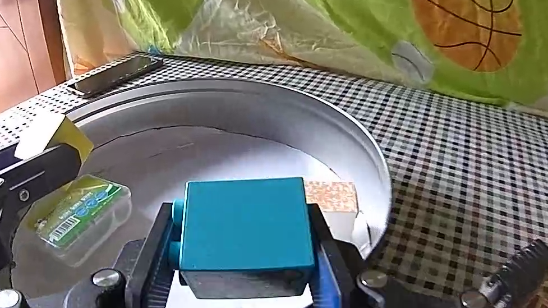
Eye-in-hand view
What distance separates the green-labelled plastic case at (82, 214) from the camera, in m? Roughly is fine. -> 0.21 m
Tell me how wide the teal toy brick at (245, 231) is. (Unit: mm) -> 38 mm
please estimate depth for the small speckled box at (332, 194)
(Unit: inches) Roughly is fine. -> 8 in
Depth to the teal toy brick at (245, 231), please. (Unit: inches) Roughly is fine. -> 4 in
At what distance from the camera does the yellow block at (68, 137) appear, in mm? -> 154 mm
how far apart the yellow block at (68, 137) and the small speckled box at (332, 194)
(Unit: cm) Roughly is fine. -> 15 cm
